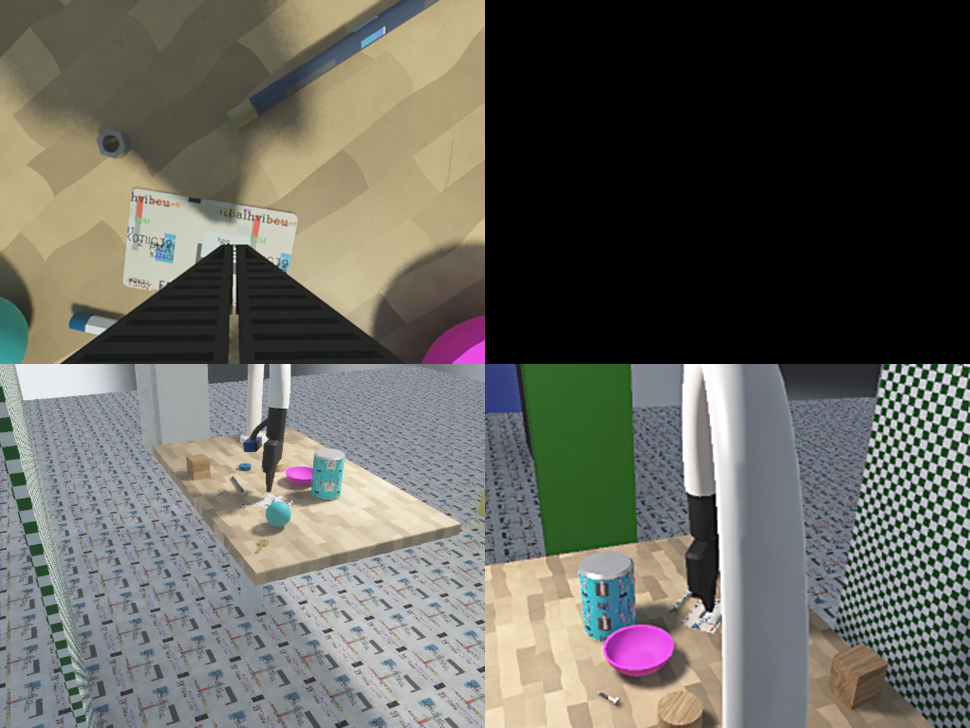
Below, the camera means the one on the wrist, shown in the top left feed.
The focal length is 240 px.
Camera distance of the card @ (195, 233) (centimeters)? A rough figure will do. 12 cm
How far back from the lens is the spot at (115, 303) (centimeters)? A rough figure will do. 13 cm
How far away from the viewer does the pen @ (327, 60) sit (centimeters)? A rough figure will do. 10 cm
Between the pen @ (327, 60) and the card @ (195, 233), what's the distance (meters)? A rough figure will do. 0.10 m
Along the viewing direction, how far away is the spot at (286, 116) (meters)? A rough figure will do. 0.11 m
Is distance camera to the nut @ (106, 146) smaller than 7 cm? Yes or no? no
